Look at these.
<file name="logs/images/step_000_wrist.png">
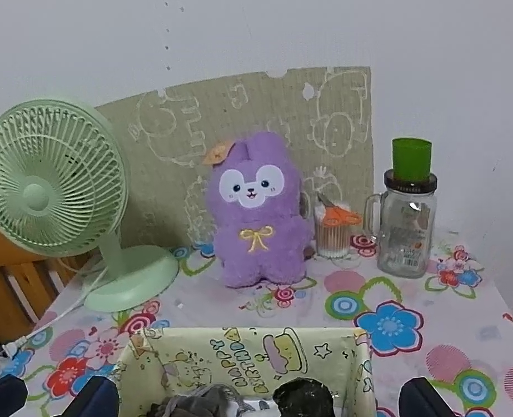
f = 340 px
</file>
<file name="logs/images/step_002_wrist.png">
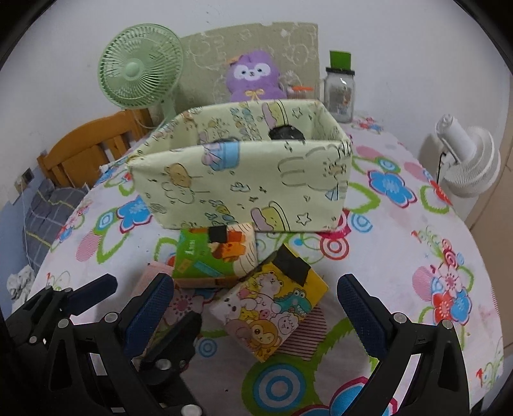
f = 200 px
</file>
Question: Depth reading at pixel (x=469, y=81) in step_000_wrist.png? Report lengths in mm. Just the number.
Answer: 454

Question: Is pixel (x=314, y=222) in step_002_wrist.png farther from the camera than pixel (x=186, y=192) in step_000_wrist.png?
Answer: No.

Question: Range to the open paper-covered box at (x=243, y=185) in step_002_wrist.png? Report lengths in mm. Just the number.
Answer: 155

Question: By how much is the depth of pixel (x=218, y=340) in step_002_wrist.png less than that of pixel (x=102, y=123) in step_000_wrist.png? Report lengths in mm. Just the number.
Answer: 225

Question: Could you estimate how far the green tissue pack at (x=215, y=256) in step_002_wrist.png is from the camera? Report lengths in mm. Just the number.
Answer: 157

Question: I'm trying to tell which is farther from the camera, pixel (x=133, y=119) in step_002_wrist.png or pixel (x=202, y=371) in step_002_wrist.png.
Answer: pixel (x=133, y=119) in step_002_wrist.png

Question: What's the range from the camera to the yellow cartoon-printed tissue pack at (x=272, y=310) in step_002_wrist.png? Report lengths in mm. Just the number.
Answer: 118

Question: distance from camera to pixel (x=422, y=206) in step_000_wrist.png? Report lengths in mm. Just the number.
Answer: 400

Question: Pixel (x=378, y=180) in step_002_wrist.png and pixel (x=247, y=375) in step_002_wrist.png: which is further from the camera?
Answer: pixel (x=378, y=180) in step_002_wrist.png

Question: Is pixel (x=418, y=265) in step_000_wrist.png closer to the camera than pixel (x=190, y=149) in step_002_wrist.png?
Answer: No.

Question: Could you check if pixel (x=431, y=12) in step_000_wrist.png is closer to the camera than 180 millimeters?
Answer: No.

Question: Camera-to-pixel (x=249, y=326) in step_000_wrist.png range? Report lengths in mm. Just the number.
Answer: 403

